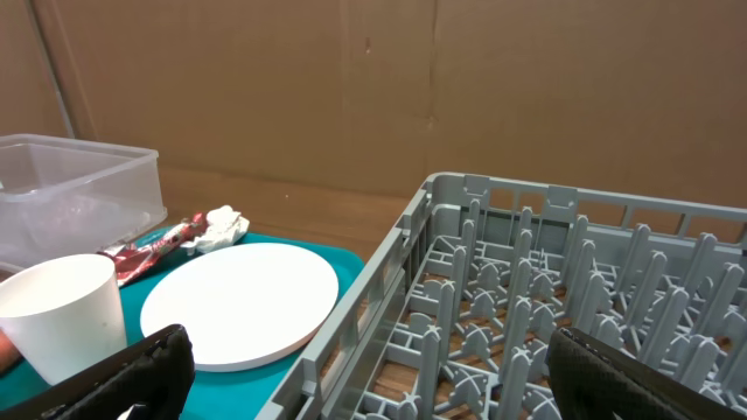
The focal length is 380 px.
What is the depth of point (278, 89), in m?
0.667
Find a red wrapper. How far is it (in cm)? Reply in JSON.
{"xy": [133, 258], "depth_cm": 43.3}
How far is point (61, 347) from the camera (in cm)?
27.7
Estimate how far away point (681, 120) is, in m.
0.486
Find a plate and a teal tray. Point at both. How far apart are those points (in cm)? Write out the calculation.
Plate: pixel (250, 296), depth ≈ 40.4 cm
Teal tray: pixel (229, 396), depth ≈ 29.7 cm
Offset in the image plane ≈ 5.6 cm
Depth offset = 40.4 − 29.7 = 10.7 cm
Straight-line distance = √(offset in the image plane² + depth offset²) = √(5.6² + 10.7²) = 12.1 cm
